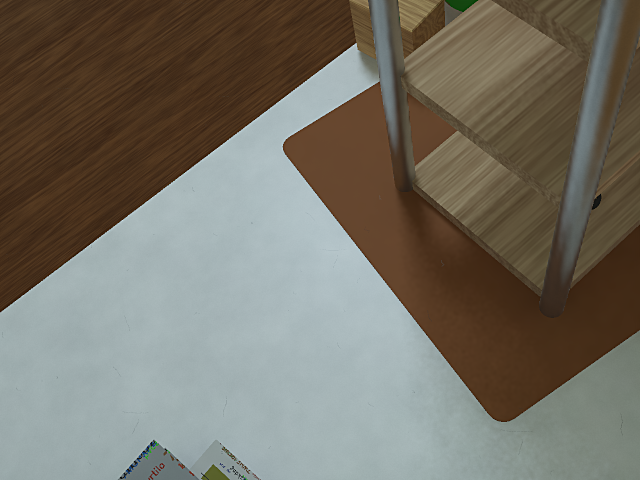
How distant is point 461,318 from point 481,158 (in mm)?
159

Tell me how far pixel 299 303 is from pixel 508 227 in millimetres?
200

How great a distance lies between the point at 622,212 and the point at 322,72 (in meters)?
0.342

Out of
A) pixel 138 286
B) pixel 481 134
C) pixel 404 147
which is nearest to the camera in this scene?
pixel 481 134

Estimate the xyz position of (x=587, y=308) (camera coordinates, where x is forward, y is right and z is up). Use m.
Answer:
(0.658, 0.227, -0.058)

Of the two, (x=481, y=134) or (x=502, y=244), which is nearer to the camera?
(x=481, y=134)

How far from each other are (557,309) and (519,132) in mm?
169

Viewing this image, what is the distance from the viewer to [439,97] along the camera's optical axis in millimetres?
584

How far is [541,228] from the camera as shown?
2.246 ft

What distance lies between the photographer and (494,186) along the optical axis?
2.339 feet

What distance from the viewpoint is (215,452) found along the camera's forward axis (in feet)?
2.055

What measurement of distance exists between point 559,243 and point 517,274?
5.10 inches

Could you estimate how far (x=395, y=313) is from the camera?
0.686m

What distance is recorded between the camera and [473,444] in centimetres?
62.1

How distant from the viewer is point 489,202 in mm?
706

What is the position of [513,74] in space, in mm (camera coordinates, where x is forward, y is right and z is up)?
(583, 146, 124)

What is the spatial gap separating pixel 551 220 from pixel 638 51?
16.9 cm

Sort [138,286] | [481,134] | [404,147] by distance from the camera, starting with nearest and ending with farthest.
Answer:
[481,134]
[404,147]
[138,286]

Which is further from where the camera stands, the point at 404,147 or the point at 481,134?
the point at 404,147

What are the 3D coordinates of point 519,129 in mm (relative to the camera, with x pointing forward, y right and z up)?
(559, 144, 80)

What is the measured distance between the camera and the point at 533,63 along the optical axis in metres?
0.585

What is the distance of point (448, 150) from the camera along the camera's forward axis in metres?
0.740

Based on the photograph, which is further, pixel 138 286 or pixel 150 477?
pixel 138 286
